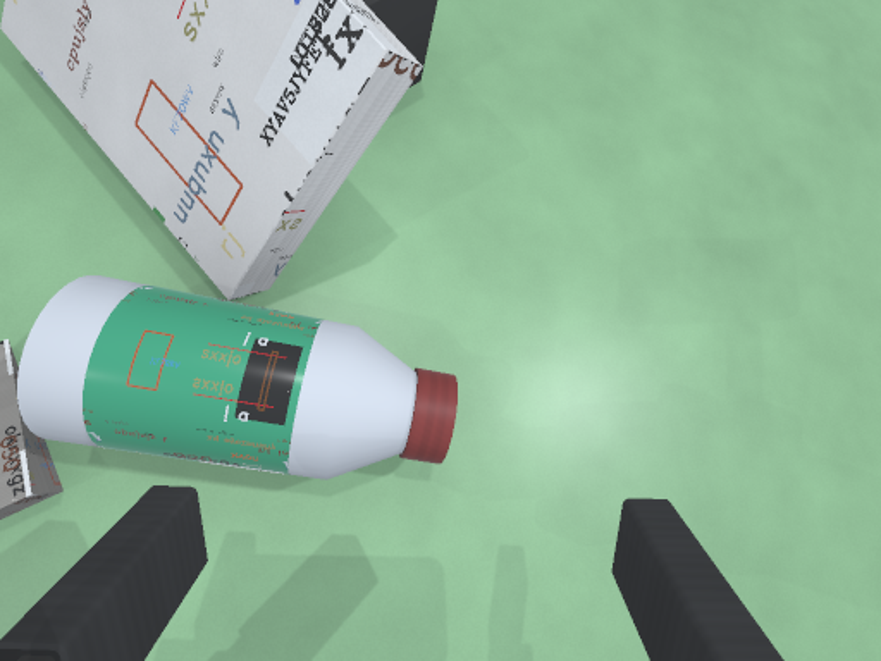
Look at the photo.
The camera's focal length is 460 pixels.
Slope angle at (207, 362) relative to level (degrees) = 2
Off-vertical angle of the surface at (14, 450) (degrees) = 73
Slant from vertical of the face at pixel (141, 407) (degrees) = 59
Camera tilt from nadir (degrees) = 19
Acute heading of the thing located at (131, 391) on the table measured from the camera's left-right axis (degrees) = 8
